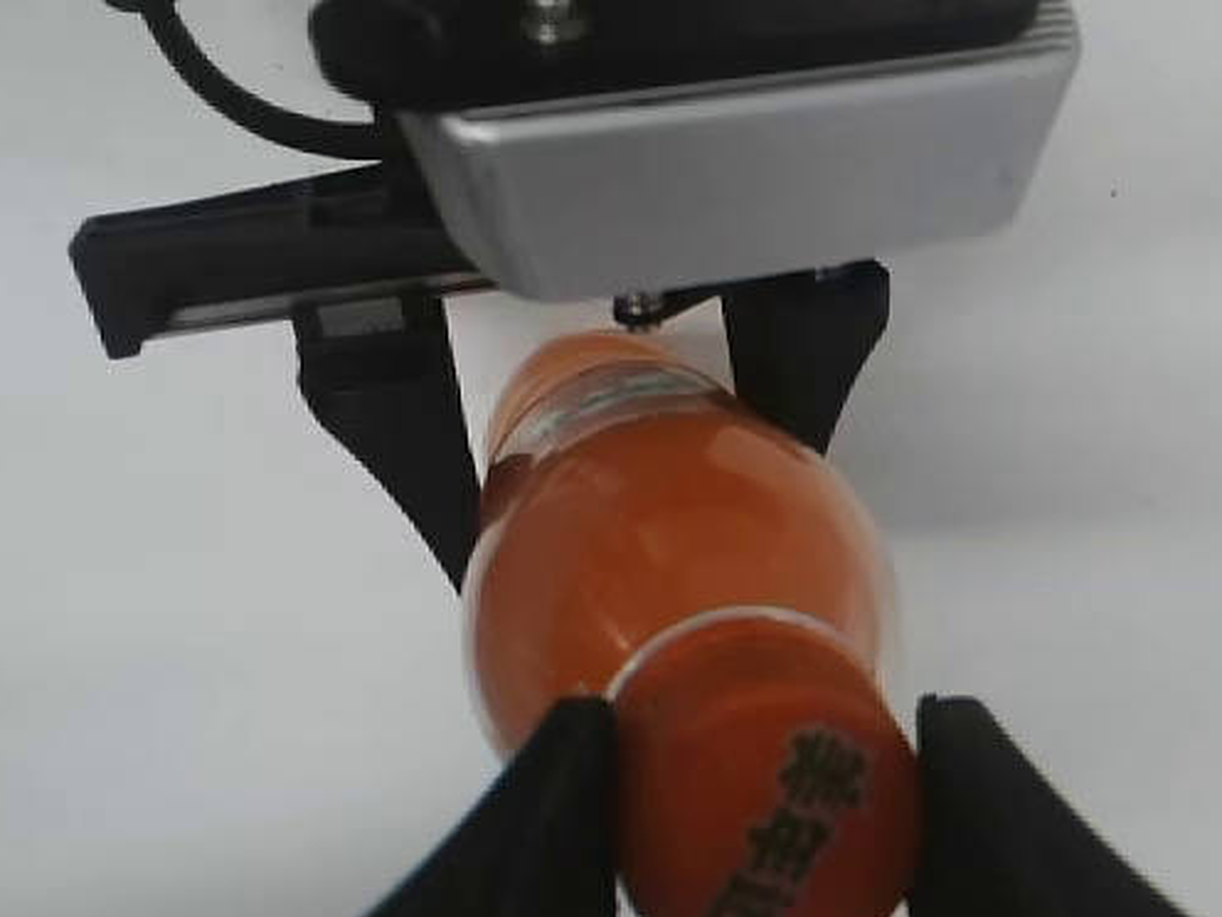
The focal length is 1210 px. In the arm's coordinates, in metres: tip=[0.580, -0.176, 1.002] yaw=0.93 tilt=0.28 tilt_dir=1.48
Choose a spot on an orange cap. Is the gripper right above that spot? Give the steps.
Orange cap: at (769, 824)
Where the gripper would land: (770, 800)
Error right in the image ≈ -0.003 m
Error up in the image ≈ 0.006 m
Image right, in the arm's axes = (cos(yaw), sin(yaw)) = (cos(0.93), sin(0.93)) = (0.598, 0.802)
Image up, in the arm's axes = (-sin(yaw), cos(yaw)) = (-0.802, 0.598)
Move = error right · image right + error up · image up = -0.003 · (0.598, 0.802) + 0.006 · (-0.802, 0.598) = (-0.007, 0.001) m
New position = tip + move = (0.580, -0.176) + (-0.007, 0.001) = (0.573, -0.175) m
Length of the move = √((-0.007)² + 0.001²) = 0.007 m
Lined up (within 0.02 m)? 0.007 < 0.02, so yes
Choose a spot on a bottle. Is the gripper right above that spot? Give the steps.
Bottle: at (676, 541)
Where the gripper would land: (770, 800)
Error right in the image ≈ -0.004 m
Error up in the image ≈ 0.020 m
Image right, in the arm's axes = (cos(yaw), sin(yaw)) = (cos(0.93), sin(0.93)) = (0.598, 0.802)
Image up, in the arm's axes = (-sin(yaw), cos(yaw)) = (-0.802, 0.598)
Move = error right · image right + error up · image up = -0.004 · (0.598, 0.802) + 0.020 · (-0.802, 0.598) = (-0.018, 0.009) m
New position = tip + move = (0.580, -0.176) + (-0.018, 0.009) = (0.562, -0.167) m
Length of the move = √((-0.018)² + 0.009²) = 0.02012 m
Lined up (within 0.02 m)? 0.02012 ≥ 0.02, so no
